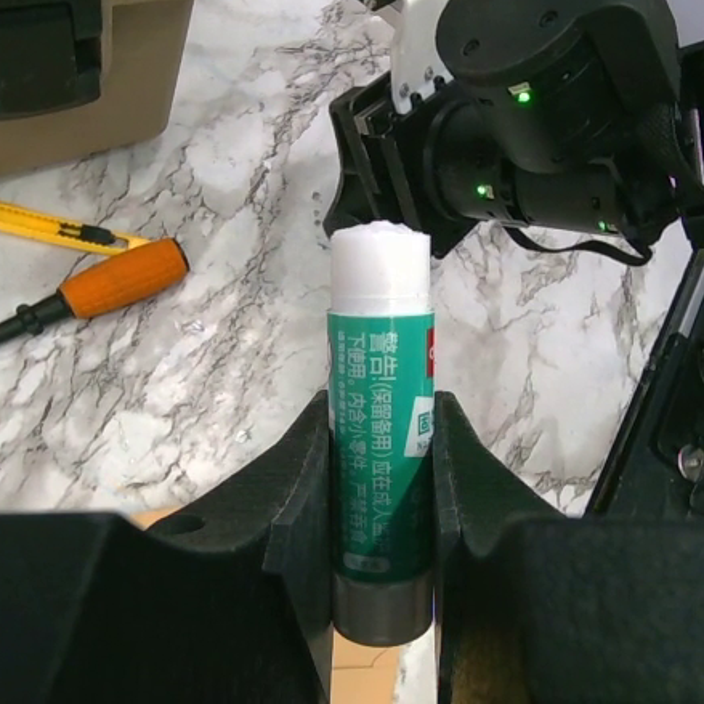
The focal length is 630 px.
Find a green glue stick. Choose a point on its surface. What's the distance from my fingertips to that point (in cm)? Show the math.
Where the fingertips would meet: at (389, 406), depth ≈ 14.9 cm
Green glue stick: at (382, 315), depth ≈ 10.6 cm
Ahead = object depth - fingertip depth = 10.6 - 14.9 = -4.3 cm
Right of the fingertips ≈ 0.1 cm
Down from the fingertips ≈ -2.1 cm
Distance = √(ahead² + right² + down²) = √((-4.3)² + 0.1² + (-2.1)²) = 4.8 cm
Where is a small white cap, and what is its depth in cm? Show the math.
Location: (377, 258)
Edges: (332, 268), (428, 268)
Span in pixels = 428 - 332 = 96 px
Actual span ≈ 1.7 cm
Depth = focal length · actual span / span in pixels = 630 · 1.7 / 96 = 11.2 cm
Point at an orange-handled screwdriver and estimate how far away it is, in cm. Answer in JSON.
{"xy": [143, 271], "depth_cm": 33.4}
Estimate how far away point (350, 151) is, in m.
0.319
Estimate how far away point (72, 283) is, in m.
0.321
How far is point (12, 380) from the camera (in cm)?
31.5
